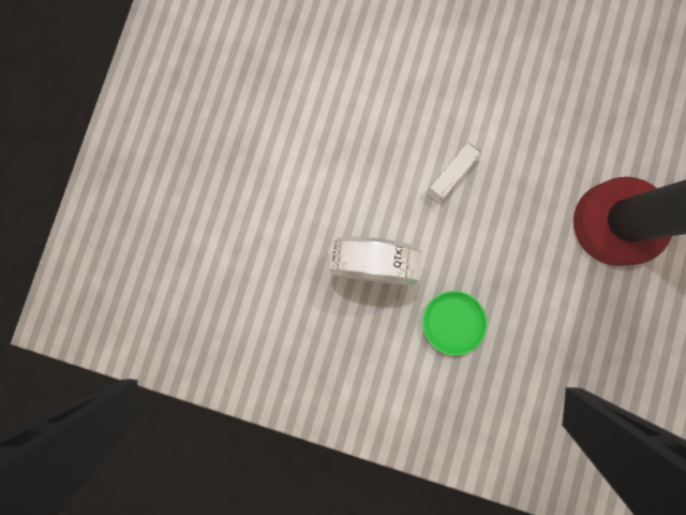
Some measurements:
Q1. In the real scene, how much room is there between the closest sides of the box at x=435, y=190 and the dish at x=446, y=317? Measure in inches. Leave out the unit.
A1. 4

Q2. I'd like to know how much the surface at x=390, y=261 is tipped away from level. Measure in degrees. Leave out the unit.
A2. 15

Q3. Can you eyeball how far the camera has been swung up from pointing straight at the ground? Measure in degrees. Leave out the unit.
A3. 5

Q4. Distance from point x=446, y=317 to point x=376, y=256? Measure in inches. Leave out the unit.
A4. 5

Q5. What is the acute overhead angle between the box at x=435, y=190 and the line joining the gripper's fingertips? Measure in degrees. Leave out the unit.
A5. 51

